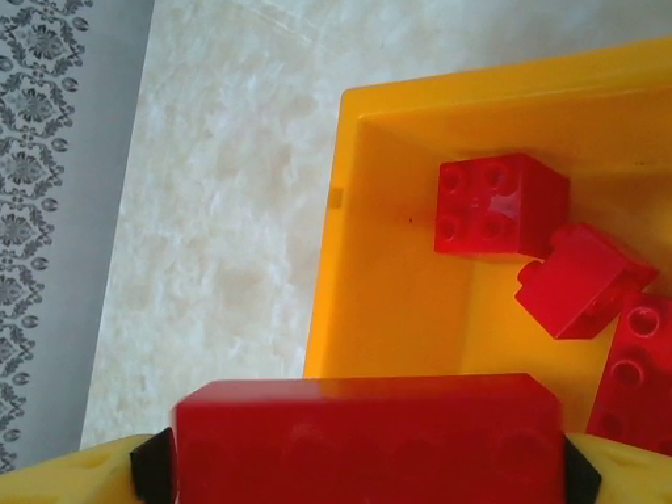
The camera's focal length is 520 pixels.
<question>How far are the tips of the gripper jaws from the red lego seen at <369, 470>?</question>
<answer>14 millimetres</answer>
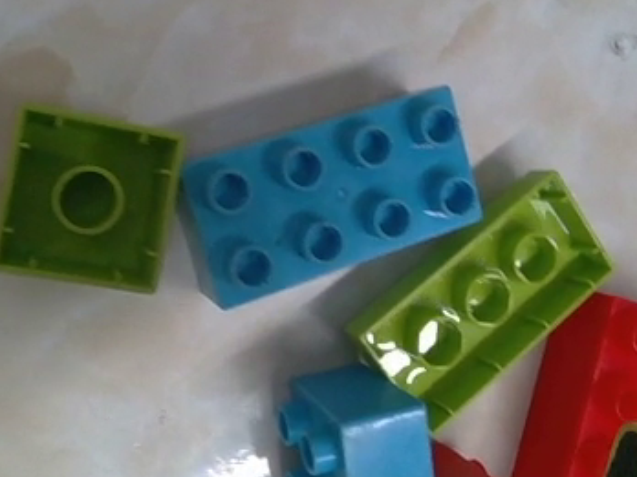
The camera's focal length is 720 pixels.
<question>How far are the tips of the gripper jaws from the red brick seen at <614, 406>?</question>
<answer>121 millimetres</answer>
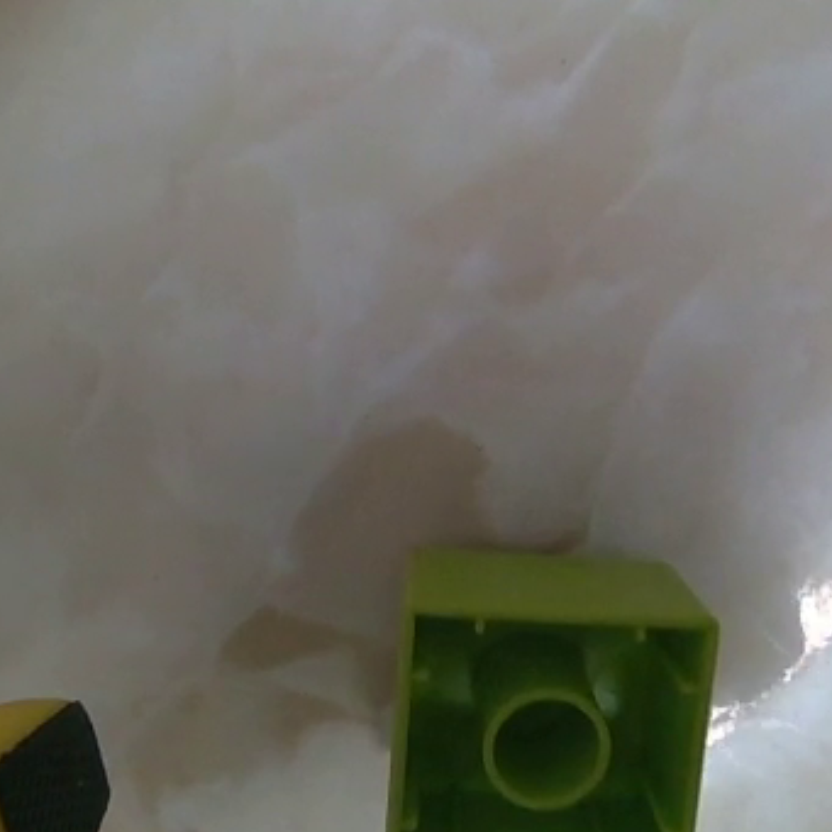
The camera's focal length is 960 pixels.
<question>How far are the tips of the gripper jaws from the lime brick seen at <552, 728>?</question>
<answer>12 millimetres</answer>
